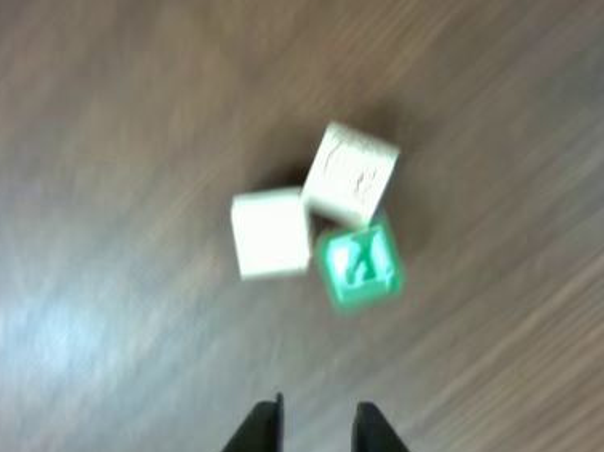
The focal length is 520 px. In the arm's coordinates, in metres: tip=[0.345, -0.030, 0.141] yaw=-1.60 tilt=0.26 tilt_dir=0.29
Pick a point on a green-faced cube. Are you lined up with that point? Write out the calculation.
Green-faced cube: pixel (359, 262)
Going straight down, the gripper lands at: (343, 265)
Gap right in the image ≈ 0.007 m
Gap up in the image ≈ 0.002 m
Image right, in the arm's axes = (cos(yaw), sin(yaw)) = (cos(-1.60), sin(-1.60)) = (-0.029, -1.000)
Image up, in the arm's axes = (-sin(yaw), cos(yaw)) = (1.000, -0.029)
Move = gap right × image right + gap up × image up = 0.007 × (-0.029, -1.000) + 0.002 × (1.000, -0.029) = (0.002, -0.007) m
Goal = tip + move = (0.345, -0.030) + (0.002, -0.007) = (0.347, -0.037) m
Length of the move = √(0.002² + (-0.007)²) = 0.007 m
Lined up (within 0.02 m)? 0.007 < 0.02, so yes
